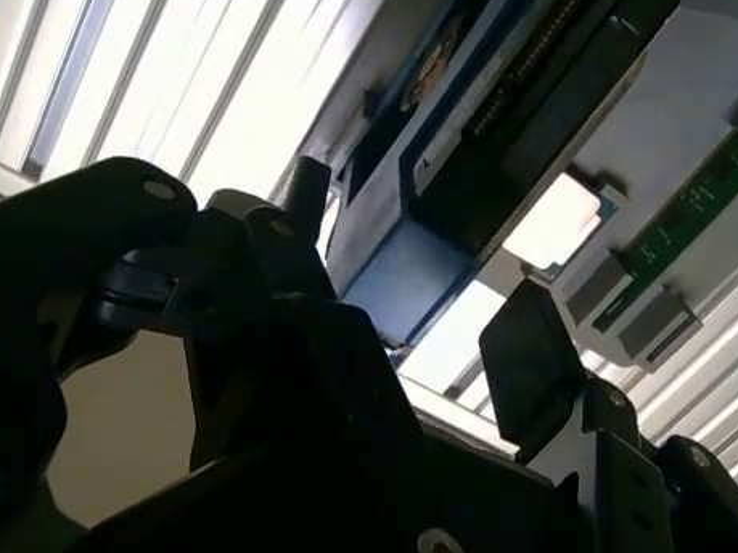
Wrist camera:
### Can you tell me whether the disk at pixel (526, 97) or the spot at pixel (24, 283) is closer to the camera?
The spot at pixel (24, 283)

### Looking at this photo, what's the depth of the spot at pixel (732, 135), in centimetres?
Approx. 27.1 centimetres

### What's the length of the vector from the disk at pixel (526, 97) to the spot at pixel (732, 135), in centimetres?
Approx. 19.8 centimetres

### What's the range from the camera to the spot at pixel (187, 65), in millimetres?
Approx. 273 millimetres

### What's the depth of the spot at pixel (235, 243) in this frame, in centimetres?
Approx. 10.7 centimetres

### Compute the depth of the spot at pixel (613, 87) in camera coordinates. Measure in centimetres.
Approx. 12.2 centimetres

